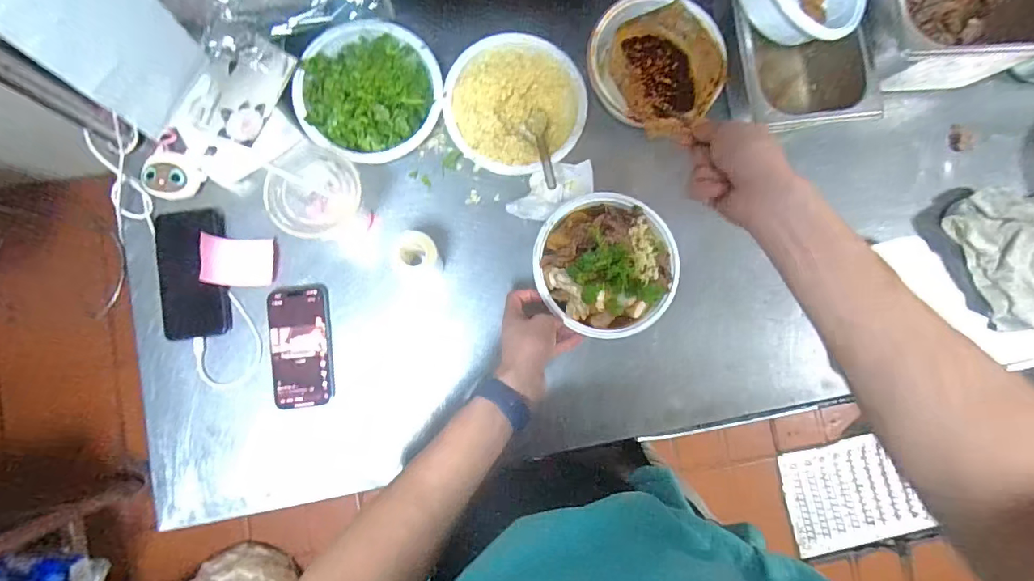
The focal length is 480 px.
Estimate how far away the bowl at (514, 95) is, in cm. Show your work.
Edges: (442, 105), (587, 105)
Real size across the line of sight ≈ 18.1 cm
Size in pixels = 587 - 442 = 145 px
Distance = focal length · real size / size in pixels = 480 · 18.1 / 145 = 59.9 cm
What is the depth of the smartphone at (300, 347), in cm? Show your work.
Edges: (296, 286), (305, 407)
Real size across the line of sight ≈ 14.9 cm
Size in pixels = √((305 - 296)² + (407 - 286)²) = 121 px
Distance = focal length · real size / size in pixels = 480 · 14.9 / 121 = 59.1 cm
